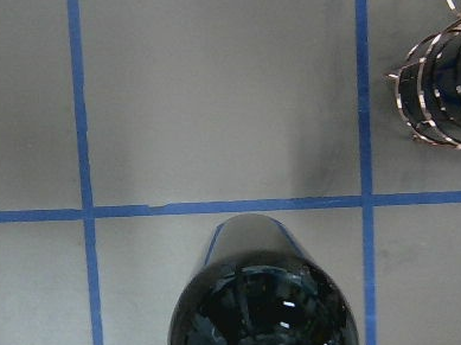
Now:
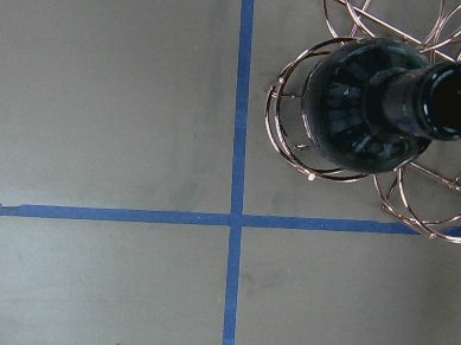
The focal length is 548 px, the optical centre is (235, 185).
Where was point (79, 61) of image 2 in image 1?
[209, 66]
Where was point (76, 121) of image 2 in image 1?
[210, 123]
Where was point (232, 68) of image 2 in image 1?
[351, 56]
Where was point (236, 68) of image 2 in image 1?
[355, 56]
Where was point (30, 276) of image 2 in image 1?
[179, 270]
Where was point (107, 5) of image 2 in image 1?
[229, 12]
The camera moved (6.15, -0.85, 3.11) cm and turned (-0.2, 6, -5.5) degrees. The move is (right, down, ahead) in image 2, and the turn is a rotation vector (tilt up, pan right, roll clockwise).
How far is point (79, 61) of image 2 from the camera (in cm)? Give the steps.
Match in image 1: (209, 66)
Lens distortion: small
Corrected for the turn = (209, 66) rotated by (0.2, -6, 5.5) degrees = (163, 58)
Disparity in x = 163 - 79 = 84 px
Pixels from centre = 163 - 235 = -72 px
Depth = (focal length * move right - pixels from centre * move ahead) / disparity = (548 * 6.15 - (-72) * 3.11) / 84 = (3370.2 - (-223.92)) / 84 = 3594.12 / 84 = 42.8 cm
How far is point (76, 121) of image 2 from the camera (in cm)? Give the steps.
Match in image 1: (210, 123)
Lens distortion: small
Corrected for the turn = (210, 123) rotated by (0.2, -6, 5.5) degrees = (158, 116)
Disparity in x = 158 - 76 = 82 px
Pixels from centre = 158 - 235 = -77 px
Depth = (focal length * move right - pixels from centre * move ahead) / disparity = (548 * 6.15 - (-77) * 3.11) / 82 = (3370.2 - (-239.47)) / 82 = 3609.67 / 82 = 44.0 cm
